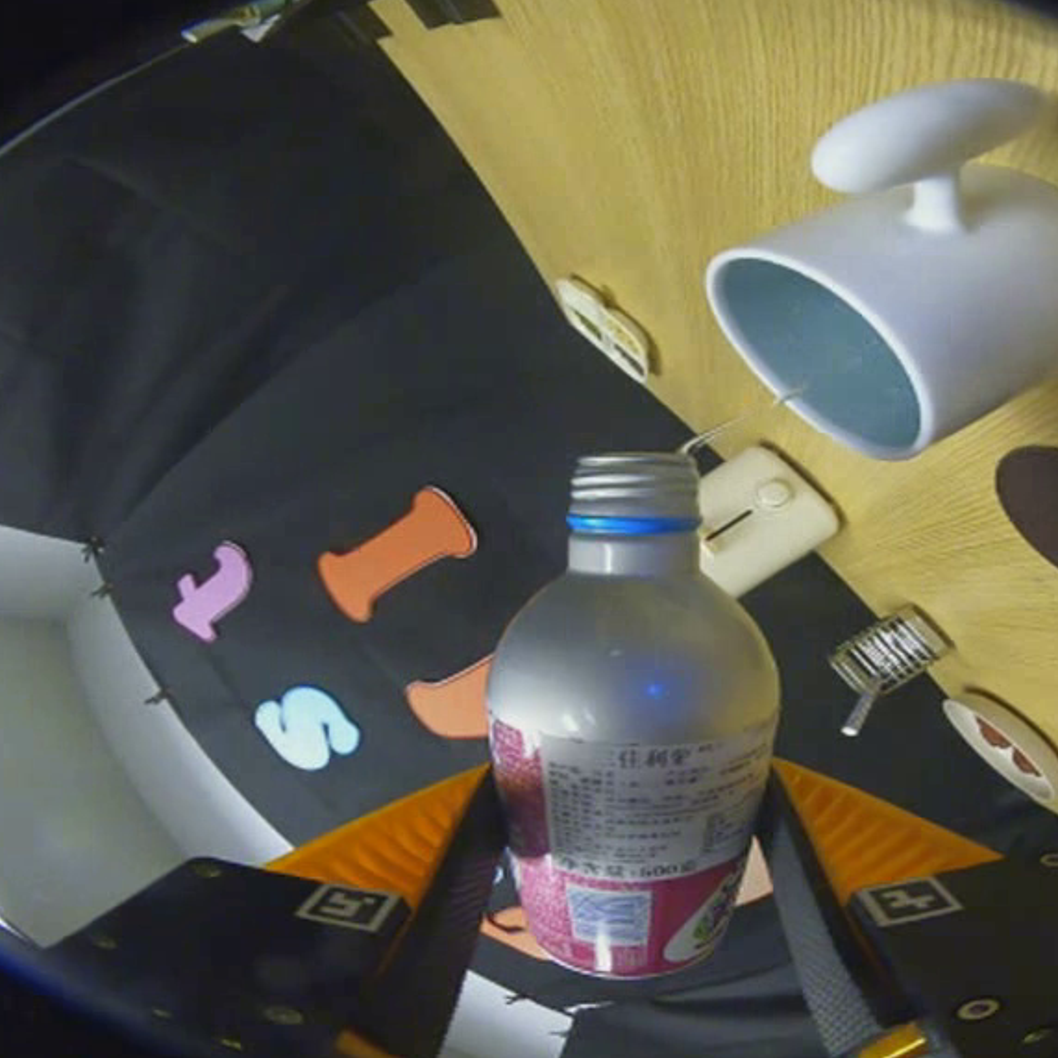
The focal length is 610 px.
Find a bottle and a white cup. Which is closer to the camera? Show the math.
Bottle: pixel (633, 672), depth ≈ 10.5 cm
White cup: pixel (936, 293), depth ≈ 8.2 cm
Depths: 8.2 < 10.5
Answer: white cup
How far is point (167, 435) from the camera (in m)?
0.792
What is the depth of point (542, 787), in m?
0.110
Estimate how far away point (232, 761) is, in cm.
98.3
